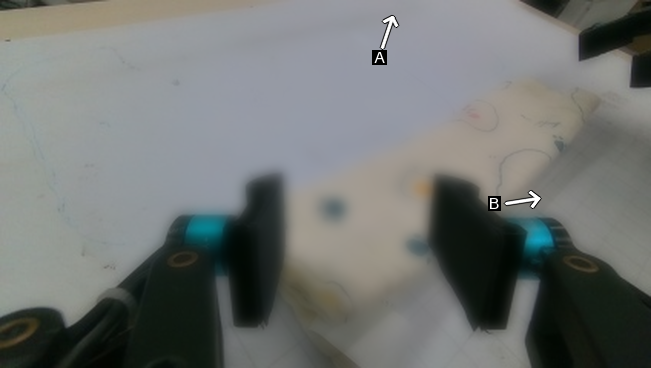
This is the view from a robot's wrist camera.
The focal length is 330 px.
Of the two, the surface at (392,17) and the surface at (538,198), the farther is the surface at (392,17).
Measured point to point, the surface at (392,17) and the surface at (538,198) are 11 in apart.
